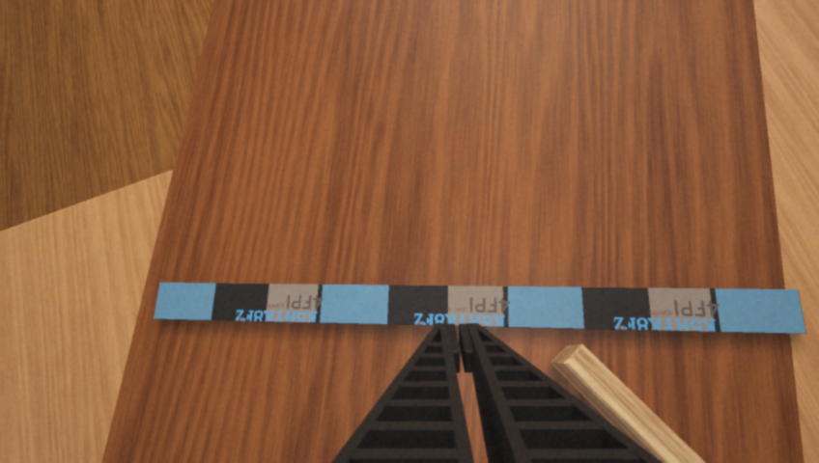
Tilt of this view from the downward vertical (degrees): 17
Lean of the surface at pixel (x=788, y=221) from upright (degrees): 90
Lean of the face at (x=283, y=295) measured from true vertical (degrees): 90
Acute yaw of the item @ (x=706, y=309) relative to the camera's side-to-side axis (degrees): 2
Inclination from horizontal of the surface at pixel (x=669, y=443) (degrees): 0
